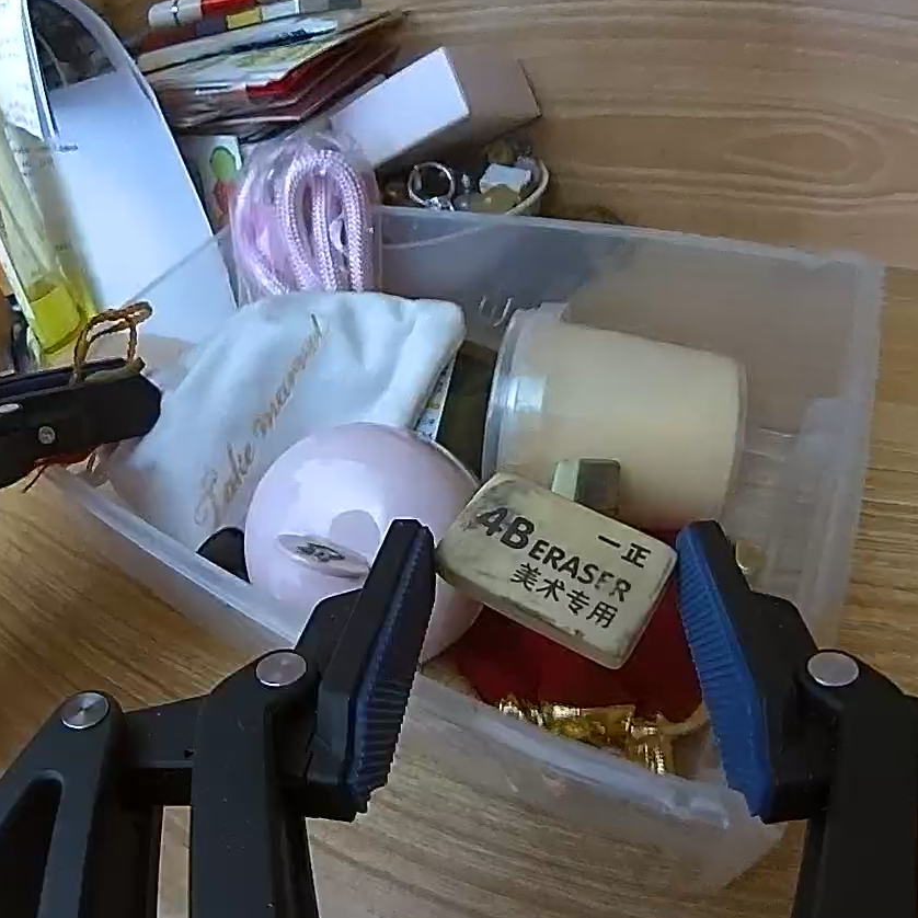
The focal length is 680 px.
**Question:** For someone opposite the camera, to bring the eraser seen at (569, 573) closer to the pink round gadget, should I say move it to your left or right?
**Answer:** right

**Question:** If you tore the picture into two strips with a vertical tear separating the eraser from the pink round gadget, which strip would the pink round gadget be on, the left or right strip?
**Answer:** left

